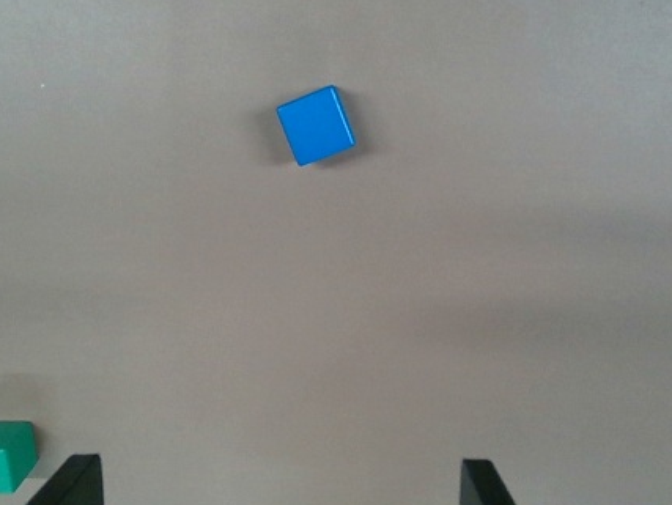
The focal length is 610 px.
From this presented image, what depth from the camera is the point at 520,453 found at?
0.61 m

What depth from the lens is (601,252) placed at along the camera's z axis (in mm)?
555

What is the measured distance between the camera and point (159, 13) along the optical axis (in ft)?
1.63

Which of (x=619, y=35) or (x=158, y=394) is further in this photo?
(x=158, y=394)

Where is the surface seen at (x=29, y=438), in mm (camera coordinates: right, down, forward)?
(-305, 185, 597)

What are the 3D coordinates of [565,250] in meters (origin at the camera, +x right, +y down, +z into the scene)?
(0.208, -0.001, 0.554)

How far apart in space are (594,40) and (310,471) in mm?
478

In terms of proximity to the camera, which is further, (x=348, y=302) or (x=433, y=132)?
(x=348, y=302)

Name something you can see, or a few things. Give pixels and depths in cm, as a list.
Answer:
- blue block [317,125]: 47.7 cm

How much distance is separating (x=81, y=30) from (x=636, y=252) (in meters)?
0.52

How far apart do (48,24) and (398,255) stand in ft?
1.17

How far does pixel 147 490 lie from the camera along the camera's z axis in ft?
2.04

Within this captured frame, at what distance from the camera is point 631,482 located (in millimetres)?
620

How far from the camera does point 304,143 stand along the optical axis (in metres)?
0.48

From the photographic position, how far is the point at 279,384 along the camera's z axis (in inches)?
23.22

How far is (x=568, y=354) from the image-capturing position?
1.910ft

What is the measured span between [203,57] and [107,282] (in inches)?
8.77
